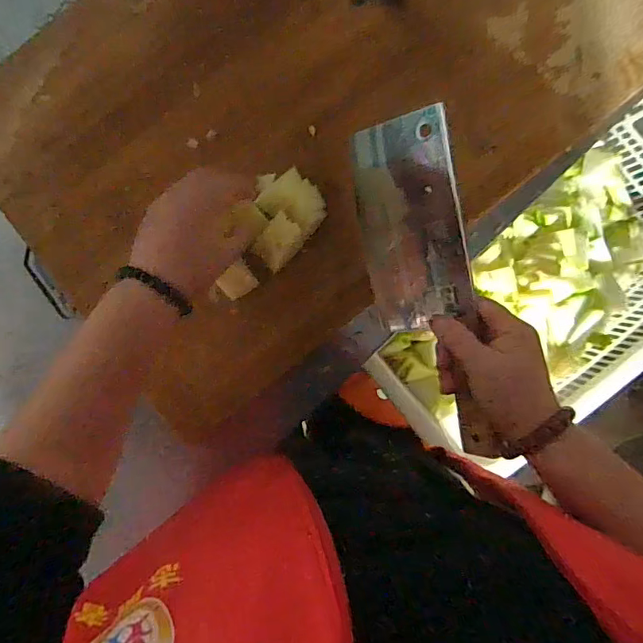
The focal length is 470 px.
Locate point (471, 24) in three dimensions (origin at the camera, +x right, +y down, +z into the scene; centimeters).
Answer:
(14.4, -29.3, 45.2)

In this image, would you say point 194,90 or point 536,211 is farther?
point 536,211

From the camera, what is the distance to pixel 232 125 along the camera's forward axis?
448 mm

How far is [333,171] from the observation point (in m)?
0.458

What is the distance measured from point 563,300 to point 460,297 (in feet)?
1.207

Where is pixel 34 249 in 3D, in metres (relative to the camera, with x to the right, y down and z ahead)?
(-0.300, -0.077, 0.443)

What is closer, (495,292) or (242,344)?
(242,344)

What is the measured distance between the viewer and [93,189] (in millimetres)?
438

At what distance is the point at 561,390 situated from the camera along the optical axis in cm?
74.4

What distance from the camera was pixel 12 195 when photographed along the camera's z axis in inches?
16.85

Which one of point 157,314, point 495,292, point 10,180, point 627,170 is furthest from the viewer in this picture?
point 627,170

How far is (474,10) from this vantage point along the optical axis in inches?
17.79

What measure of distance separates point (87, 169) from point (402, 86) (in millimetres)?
330

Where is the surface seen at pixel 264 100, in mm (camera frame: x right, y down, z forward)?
(-59, -228, 452)

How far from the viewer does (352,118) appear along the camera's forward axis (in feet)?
1.503

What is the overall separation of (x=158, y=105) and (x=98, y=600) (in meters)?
0.414

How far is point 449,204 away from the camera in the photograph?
15.86 inches

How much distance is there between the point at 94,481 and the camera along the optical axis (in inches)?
12.73

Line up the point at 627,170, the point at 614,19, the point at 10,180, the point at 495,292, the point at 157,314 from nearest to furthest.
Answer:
the point at 157,314 < the point at 10,180 < the point at 614,19 < the point at 495,292 < the point at 627,170

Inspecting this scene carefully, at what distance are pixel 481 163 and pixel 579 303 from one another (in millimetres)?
351

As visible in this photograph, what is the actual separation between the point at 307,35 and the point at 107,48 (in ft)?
0.665

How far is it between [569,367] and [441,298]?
0.415 metres

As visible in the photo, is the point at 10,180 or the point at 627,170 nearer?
the point at 10,180
